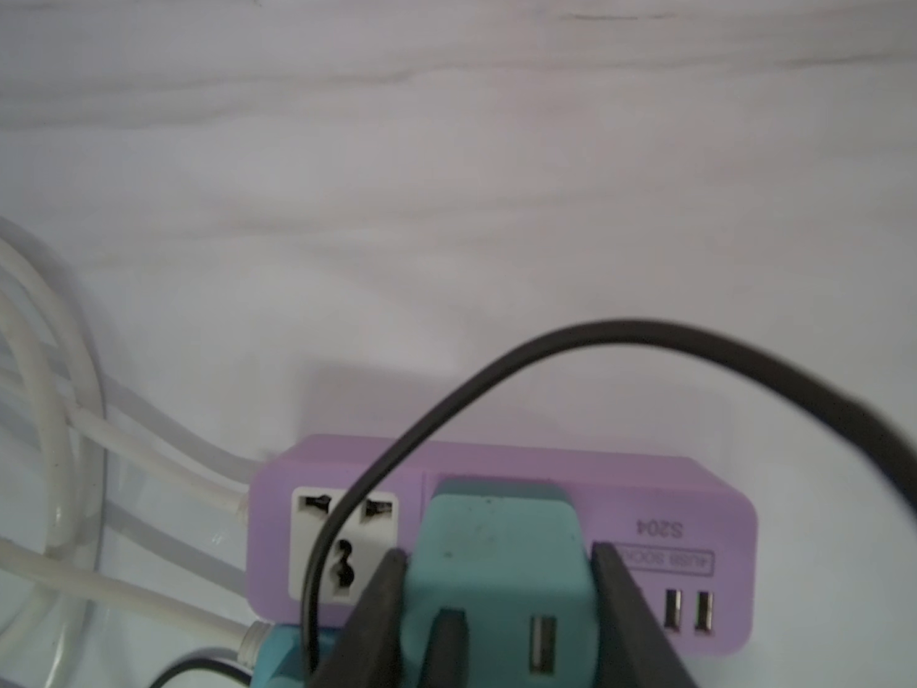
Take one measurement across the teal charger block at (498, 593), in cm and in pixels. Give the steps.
Physical size ≈ 3.9 cm
Endpoints: (405, 586), (597, 601)
Size in pixels = √((597 − 405)² + (601 − 586)²) = 193 px
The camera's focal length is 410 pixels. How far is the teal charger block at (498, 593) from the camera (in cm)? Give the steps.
Depth = focal length × physical size / size in pixels = 410 × 3.9 / 193 = 8.3 cm
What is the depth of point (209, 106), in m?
0.155
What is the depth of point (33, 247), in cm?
15.7
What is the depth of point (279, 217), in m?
0.155
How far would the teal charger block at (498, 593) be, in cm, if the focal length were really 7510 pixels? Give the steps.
Depth = focal length × physical size / size in pixels = 7510 × 3.9 / 193 = 151.8 cm
